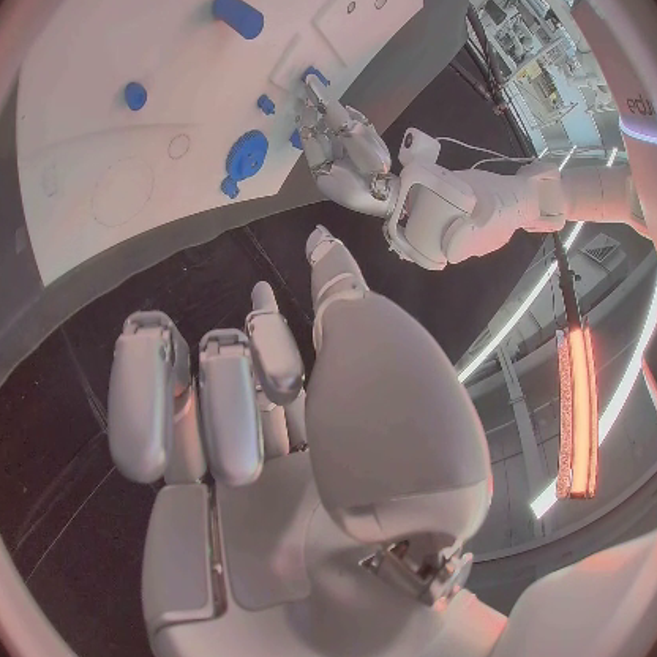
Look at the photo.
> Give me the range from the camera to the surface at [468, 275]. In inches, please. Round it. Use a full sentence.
From where the picture was taken, the surface at [468, 275] is about 41 inches away.
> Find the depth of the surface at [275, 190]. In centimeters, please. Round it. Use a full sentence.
The z-distance from the camera to the surface at [275, 190] is 39 centimeters.
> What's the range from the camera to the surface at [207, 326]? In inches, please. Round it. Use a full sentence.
The surface at [207, 326] has a depth from the camera of 27 inches.
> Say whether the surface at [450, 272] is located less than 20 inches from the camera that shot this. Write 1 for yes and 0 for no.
0
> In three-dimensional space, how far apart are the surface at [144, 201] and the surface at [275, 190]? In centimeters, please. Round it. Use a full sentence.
The estimated distance from the surface at [275, 190] to the surface at [144, 201] is 28 centimeters.
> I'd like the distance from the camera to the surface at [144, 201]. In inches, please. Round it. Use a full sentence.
In camera coordinates, the surface at [144, 201] has a depth of 6 inches.
